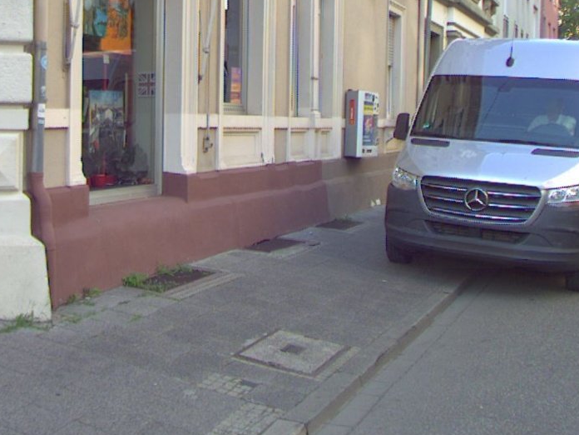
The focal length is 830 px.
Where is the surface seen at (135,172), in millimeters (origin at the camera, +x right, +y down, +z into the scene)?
(-1592, -435, 8471)

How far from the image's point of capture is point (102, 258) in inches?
263

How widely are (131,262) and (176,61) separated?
2.28 meters

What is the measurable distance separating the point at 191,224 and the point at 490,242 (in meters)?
2.82

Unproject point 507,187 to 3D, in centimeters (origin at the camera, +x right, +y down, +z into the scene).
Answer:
(201, -29, 835)

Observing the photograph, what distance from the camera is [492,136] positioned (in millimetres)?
8965

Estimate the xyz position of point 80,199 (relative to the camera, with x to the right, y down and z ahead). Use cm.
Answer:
(-168, -12, 653)

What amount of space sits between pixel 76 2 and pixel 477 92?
208 inches

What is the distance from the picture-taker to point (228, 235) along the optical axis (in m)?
9.05

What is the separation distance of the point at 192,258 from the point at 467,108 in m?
4.22

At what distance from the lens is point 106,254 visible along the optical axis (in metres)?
6.78

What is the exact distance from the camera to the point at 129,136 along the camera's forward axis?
8.58 m

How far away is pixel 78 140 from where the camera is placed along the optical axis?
6.61m

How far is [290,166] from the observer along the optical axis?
11.1 metres

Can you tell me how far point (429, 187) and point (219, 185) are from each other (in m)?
2.16

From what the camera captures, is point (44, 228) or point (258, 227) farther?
point (258, 227)

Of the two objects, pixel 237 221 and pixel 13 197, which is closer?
pixel 13 197

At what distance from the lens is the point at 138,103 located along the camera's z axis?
8.61m

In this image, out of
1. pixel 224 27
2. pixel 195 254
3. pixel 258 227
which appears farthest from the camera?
pixel 258 227

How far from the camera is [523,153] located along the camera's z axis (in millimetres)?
8700

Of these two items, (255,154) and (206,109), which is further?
(255,154)

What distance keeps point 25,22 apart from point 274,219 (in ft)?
16.8

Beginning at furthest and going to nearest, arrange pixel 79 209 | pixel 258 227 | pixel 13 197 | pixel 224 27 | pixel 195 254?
pixel 258 227 → pixel 224 27 → pixel 195 254 → pixel 79 209 → pixel 13 197
